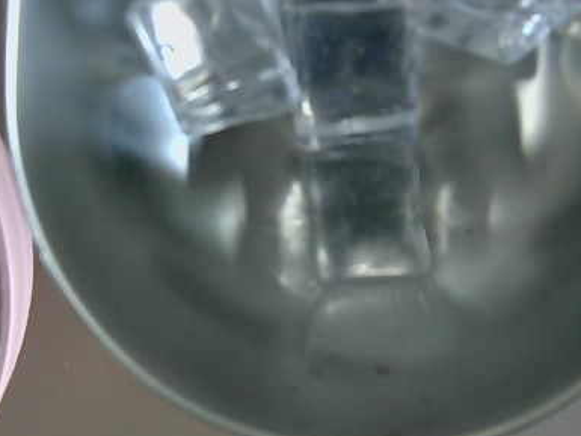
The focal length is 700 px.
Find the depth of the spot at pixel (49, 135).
Close to 10.3 cm.

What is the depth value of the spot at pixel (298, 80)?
It's 10.4 cm away.

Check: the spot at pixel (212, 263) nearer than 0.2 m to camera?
yes

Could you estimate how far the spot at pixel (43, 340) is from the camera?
30.1 cm, roughly.

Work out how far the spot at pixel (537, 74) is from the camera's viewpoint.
Maybe 12.5 cm.

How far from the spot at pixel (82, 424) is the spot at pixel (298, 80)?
It comes to 25.0 cm.

